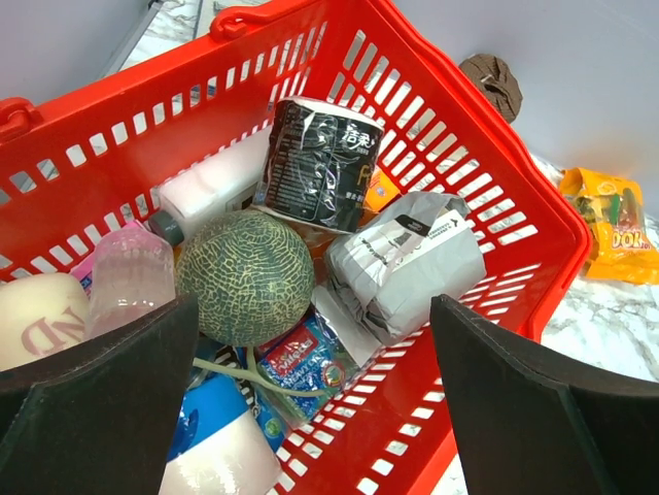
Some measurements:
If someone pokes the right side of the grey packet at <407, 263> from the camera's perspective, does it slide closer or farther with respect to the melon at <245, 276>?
Closer.
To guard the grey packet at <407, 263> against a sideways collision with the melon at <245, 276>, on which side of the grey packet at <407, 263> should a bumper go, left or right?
Left.
